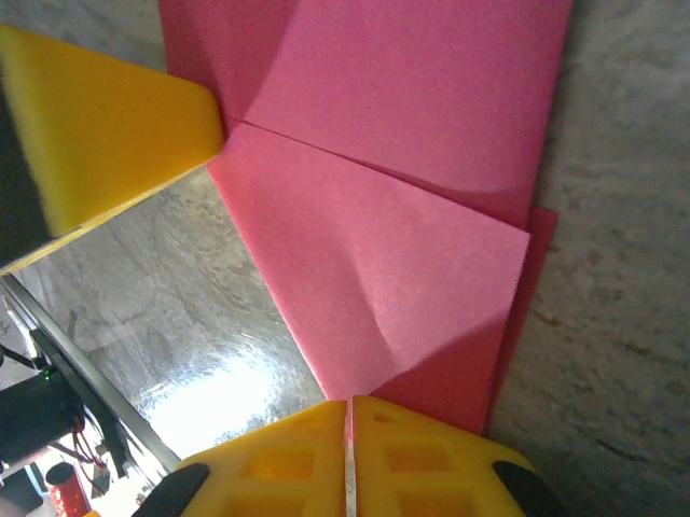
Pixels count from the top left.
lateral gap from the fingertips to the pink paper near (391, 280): 0.7 centimeters right
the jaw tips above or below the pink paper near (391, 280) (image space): below
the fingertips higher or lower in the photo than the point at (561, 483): higher
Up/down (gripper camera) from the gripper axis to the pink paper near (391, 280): up
